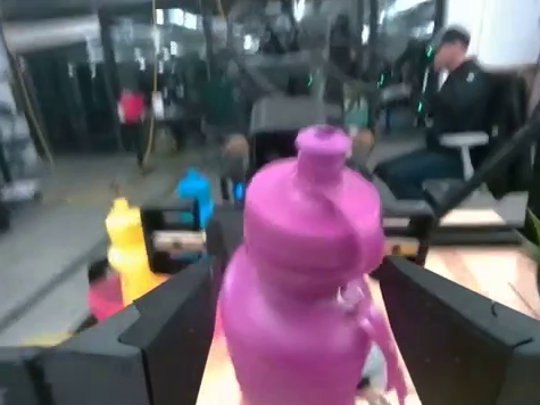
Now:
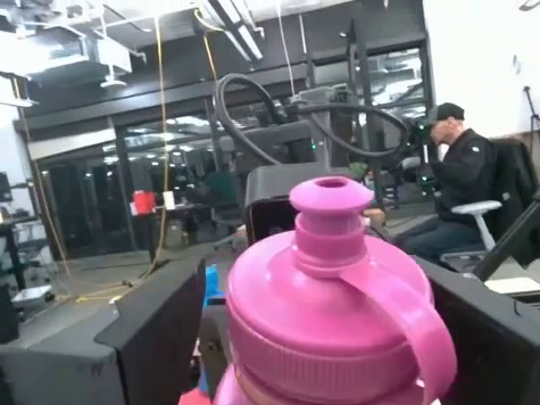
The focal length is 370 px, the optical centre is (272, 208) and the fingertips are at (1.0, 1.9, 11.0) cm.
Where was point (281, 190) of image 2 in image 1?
[282, 123]
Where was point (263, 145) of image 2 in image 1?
[265, 74]
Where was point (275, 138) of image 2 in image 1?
[277, 68]
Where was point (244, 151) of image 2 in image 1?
[248, 82]
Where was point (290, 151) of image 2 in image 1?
[289, 77]
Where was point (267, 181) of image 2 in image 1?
[270, 113]
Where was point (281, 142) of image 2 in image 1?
[282, 70]
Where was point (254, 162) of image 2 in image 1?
[256, 90]
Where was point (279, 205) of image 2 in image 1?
[278, 135]
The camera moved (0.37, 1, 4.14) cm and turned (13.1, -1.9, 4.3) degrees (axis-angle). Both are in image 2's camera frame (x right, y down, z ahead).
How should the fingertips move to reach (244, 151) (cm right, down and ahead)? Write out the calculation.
In image 1: (248, 82)
Lens distortion: small
Corrected for the turn = (248, 82) rotated by (-13.1, 1.9, -4.3) degrees = (255, 173)
Parallax in y = 173 − 151 = 22 px
Pixels from centre = 173 − 208 = -35 px
Depth = (focal length × move down − pixels from centre × move ahead) ÷ parallax = (370 × 1 − (-35) × 4.14) ÷ 22 = (370 − (-144.9)) ÷ 22 = 514.9 ÷ 22 = 23.4 cm
Right of the camera = (x − centre x) × depth ÷ focal length = (244 − 272) × 23.4 ÷ 370 = -1.8 cm
Down from the camera = (y − centre y) × depth ÷ focal length = (151 − 208) × 23.4 ÷ 370 = -3.6 cm
Offset = (right, down, depth) − fingertips = (-1.8, -3.6, 23.4) − (1.0, 1.9, 11.0) = (-2.8, -5.5, 12.4) cm
Between the fingers? no
